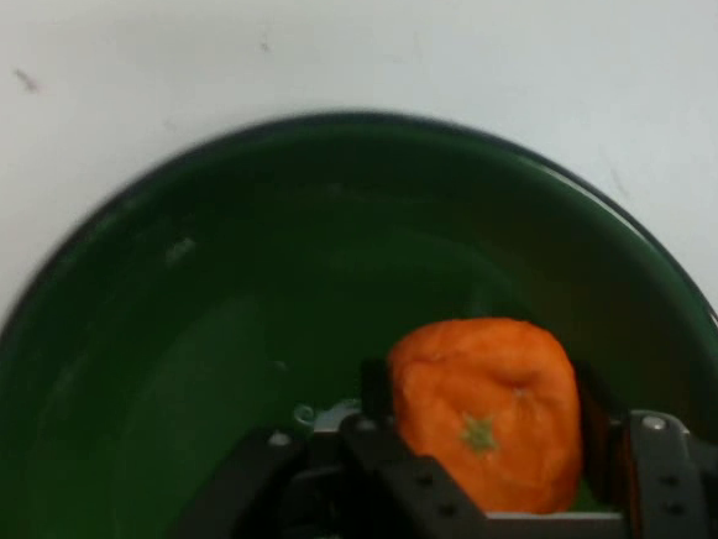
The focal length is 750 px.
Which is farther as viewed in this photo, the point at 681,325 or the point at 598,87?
the point at 598,87

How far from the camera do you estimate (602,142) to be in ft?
0.814

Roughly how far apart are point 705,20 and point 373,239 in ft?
0.439

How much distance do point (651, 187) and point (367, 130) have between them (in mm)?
96

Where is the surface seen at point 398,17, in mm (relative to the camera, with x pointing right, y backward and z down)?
(14, -258, -87)

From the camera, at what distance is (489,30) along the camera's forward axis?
10.08 inches

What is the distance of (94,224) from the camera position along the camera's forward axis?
21.7 centimetres

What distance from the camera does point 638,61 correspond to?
252mm

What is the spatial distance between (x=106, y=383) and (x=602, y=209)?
0.160 m

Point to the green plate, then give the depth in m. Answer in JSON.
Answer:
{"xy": [194, 335], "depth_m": 0.241}

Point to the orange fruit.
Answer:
(491,413)

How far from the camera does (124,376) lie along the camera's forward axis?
236 millimetres

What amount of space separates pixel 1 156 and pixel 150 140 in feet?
0.166

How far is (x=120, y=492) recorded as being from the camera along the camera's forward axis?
23.4 cm

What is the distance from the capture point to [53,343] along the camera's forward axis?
0.726 ft

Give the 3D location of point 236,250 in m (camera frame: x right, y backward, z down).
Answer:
(-0.040, -0.242, -0.006)

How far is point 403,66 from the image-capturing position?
0.255 m
